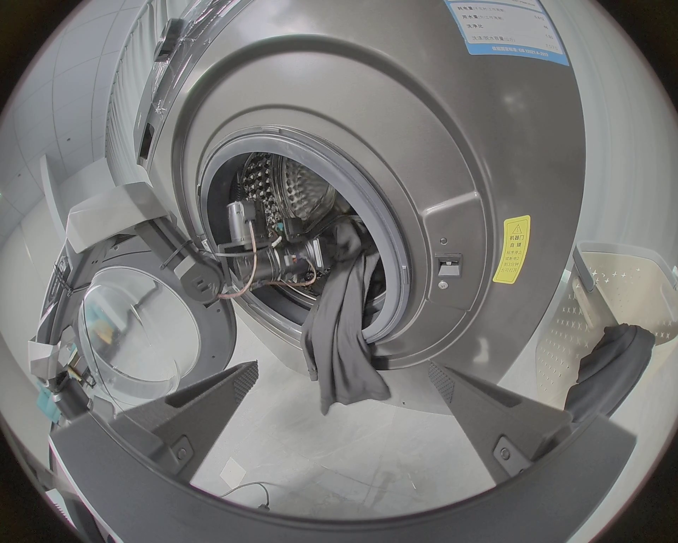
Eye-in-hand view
- Depth of the surface at 406,410 from the viewer (cm)? Answer in JSON.
- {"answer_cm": 39.8}
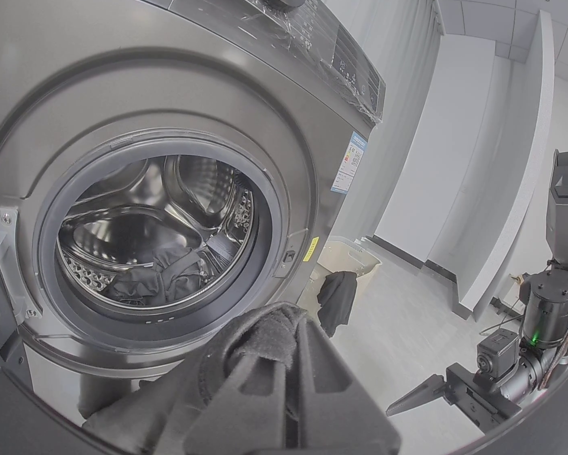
- Depth of the surface at 378,296 from the viewer (cm)? Answer in JSON.
- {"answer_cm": 132.8}
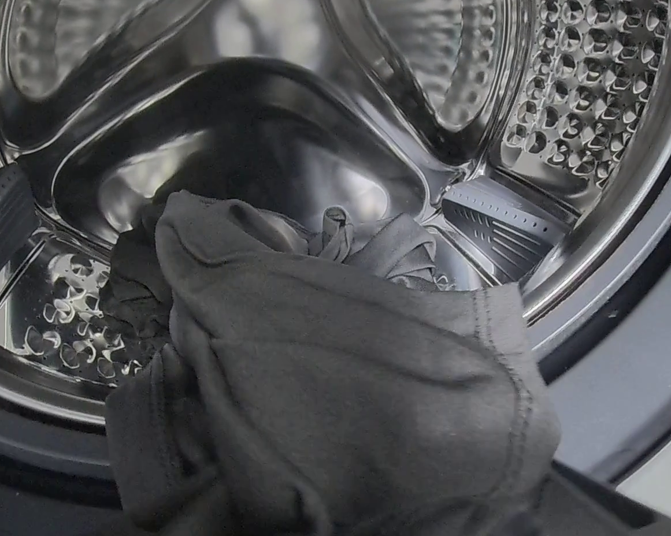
- Depth of the surface at 571,440 from the viewer (cm)? Answer in JSON.
- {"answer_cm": 7.6}
